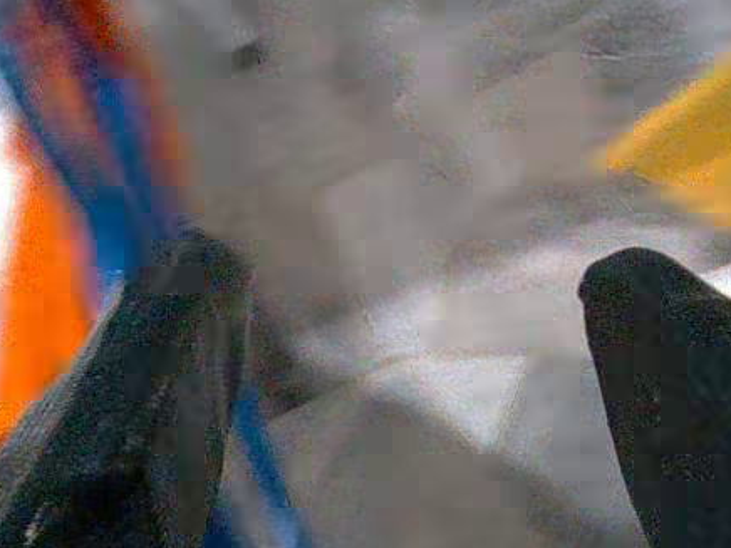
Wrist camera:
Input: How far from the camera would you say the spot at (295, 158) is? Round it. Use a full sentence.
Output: The spot at (295, 158) lies at roughly 97 cm from the camera.
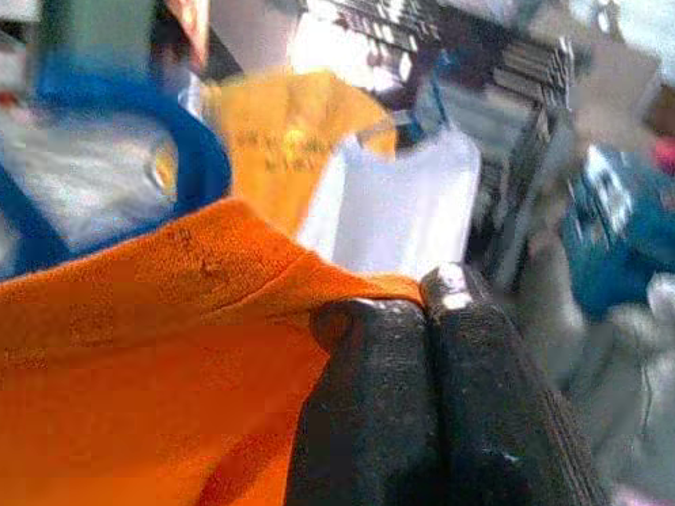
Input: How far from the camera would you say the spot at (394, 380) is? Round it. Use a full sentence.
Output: The spot at (394, 380) lies at roughly 6 cm from the camera.
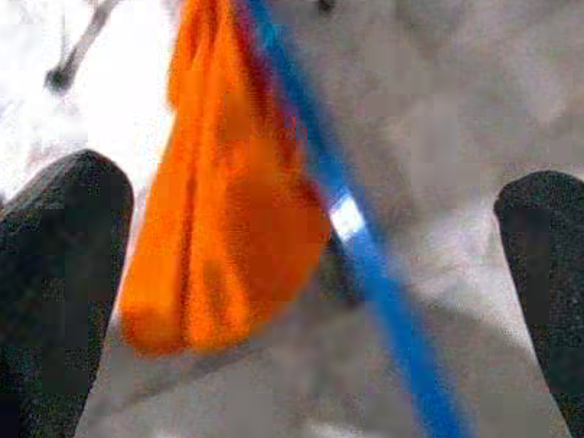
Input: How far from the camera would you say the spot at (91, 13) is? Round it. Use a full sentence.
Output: The spot at (91, 13) lies at roughly 98 cm from the camera.
